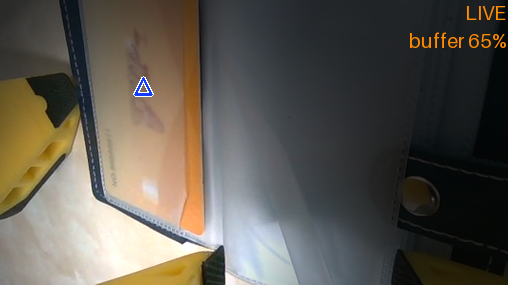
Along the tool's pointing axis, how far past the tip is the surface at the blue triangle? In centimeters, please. 5.0 centimeters
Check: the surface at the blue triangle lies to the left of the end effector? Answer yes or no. Yes
